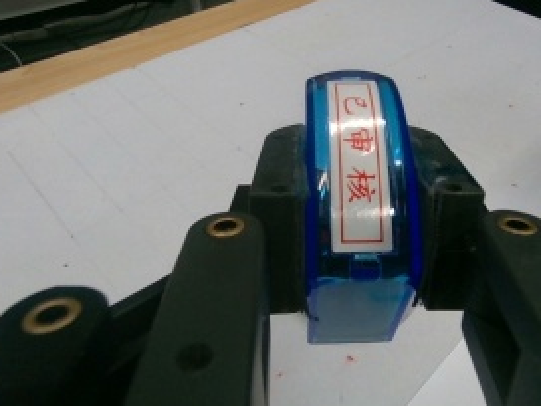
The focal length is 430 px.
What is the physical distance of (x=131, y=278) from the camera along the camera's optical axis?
0.809 ft

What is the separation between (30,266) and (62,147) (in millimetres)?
102

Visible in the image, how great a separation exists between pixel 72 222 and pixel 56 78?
0.666 ft

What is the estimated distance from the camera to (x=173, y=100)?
361 mm

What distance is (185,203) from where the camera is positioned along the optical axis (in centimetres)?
28.3

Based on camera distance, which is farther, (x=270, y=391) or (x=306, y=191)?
(x=270, y=391)

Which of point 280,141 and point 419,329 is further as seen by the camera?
point 419,329

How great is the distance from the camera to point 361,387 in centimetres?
19.9

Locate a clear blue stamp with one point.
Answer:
[363,203]

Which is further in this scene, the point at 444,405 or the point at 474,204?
the point at 444,405

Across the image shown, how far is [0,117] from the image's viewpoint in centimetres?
35.0

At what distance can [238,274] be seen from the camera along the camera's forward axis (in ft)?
0.214

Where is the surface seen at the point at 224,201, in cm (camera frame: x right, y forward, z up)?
(-2.8, 28.3, 0.1)

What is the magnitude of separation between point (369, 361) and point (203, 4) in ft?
6.222

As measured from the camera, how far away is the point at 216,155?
313 mm

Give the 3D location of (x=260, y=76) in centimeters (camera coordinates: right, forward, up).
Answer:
(-0.8, 38.3, 11.3)

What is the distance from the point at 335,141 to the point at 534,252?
0.142 ft

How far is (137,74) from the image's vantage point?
388 millimetres
